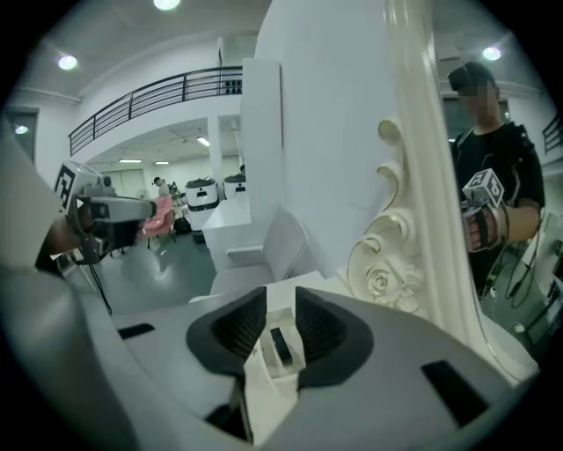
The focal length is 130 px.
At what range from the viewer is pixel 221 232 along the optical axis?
905mm

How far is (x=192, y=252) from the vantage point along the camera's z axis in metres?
1.881

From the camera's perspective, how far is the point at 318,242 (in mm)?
528

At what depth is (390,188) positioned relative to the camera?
153 mm

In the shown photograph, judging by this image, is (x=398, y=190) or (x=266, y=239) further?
(x=266, y=239)

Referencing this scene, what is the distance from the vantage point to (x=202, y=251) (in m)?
1.907

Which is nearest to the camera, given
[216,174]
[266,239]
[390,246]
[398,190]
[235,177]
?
[398,190]

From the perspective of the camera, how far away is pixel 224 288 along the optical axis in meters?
0.794

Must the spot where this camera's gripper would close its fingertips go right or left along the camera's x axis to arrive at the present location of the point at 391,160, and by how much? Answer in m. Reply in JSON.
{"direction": "right", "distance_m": 0.156}

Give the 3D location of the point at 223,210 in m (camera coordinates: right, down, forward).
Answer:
(-0.577, -0.136, 1.277)

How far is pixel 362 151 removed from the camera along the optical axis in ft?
0.842

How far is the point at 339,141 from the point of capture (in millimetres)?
324

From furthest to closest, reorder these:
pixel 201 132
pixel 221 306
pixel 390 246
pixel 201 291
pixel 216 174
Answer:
pixel 201 132 → pixel 216 174 → pixel 201 291 → pixel 390 246 → pixel 221 306

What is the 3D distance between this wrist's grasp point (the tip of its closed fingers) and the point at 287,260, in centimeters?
46.2

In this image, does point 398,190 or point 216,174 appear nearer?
point 398,190

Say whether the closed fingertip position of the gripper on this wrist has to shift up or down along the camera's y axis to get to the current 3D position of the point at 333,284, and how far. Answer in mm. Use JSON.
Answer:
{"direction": "down", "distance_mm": 97}

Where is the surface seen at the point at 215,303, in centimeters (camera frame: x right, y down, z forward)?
(-3.7, 4.5, 6.4)

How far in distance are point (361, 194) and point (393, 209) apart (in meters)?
0.153

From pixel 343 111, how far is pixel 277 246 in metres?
0.639

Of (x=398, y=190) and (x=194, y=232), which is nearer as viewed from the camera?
(x=398, y=190)

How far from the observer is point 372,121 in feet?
0.680

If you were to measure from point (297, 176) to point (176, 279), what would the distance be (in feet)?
6.014

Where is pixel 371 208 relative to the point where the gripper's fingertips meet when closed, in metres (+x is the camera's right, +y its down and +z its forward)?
(0.212, -0.088, 0.159)

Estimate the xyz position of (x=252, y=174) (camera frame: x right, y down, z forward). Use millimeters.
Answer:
(-187, -314, 817)

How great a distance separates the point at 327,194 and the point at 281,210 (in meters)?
0.400

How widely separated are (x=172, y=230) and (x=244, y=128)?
2.832 m

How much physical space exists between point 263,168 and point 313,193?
454 mm
